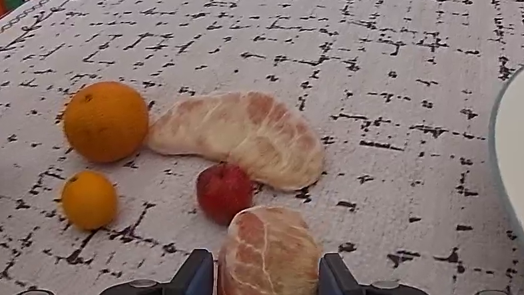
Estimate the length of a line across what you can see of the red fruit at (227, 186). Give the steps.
Physical size ≈ 2.2 cm
Opposite edges: (202, 209), (244, 172)
Apparent size = √((244 − 202)² + (209 − 172)²) = 56 px
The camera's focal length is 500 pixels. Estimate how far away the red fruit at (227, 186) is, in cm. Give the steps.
Depth = focal length × physical size / apparent size = 500 × 2.2 / 56 = 19.6 cm
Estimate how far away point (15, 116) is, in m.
0.28
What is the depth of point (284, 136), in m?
0.22
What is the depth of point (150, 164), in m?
0.23
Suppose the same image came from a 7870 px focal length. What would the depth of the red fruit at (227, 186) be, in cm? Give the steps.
Depth = focal length × physical size / apparent size = 7870 × 2.2 / 56 = 309.2 cm
